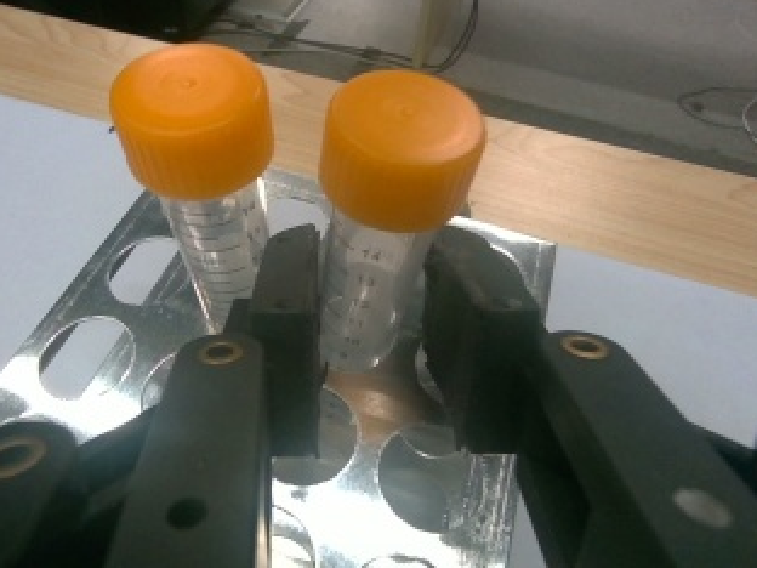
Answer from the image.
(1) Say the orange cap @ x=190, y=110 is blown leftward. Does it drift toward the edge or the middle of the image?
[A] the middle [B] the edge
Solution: [B] the edge
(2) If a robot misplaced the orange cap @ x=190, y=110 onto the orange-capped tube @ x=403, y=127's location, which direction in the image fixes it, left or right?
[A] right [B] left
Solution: [B] left
